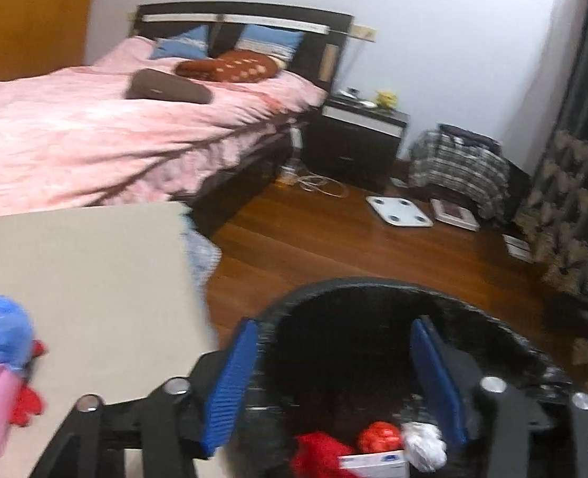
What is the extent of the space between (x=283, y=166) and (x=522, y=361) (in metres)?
1.562

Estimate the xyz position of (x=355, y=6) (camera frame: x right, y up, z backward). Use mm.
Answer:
(346, 1494, -1653)

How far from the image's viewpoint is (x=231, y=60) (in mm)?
1465

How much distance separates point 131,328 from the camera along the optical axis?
25.8cm

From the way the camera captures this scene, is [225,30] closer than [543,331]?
No

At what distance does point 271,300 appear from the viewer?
3.312ft

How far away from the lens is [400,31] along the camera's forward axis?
1.644m

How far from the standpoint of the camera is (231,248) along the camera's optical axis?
3.895ft

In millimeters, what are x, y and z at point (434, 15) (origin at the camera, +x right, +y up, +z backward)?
(828, 1405, -1519)

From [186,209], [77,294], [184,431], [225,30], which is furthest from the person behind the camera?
[225,30]

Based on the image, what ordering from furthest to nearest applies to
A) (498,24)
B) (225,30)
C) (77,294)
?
(225,30) > (498,24) > (77,294)

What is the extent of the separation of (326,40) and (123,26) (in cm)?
197.8

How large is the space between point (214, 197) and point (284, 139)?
0.607 meters

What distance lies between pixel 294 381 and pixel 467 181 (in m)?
1.805

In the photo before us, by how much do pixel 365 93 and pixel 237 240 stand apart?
133.4cm

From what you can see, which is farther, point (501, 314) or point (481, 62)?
point (481, 62)

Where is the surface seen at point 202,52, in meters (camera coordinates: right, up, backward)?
(-0.670, 1.281, -1.921)

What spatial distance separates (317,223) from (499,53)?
5.225 feet

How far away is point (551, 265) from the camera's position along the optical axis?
46.83 inches

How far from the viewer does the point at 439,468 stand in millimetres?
253

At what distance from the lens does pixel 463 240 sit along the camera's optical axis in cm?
154.6

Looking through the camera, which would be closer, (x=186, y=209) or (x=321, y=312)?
(x=321, y=312)

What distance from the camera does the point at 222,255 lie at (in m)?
1.147
